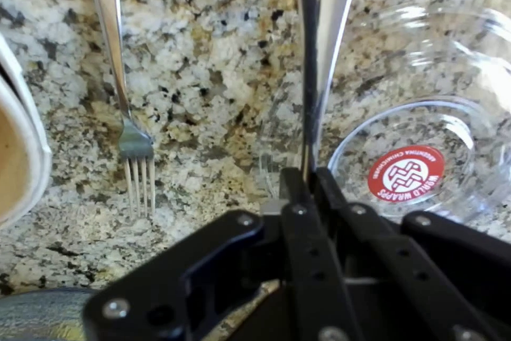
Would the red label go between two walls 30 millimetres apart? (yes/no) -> no
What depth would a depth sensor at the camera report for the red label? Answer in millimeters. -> 271
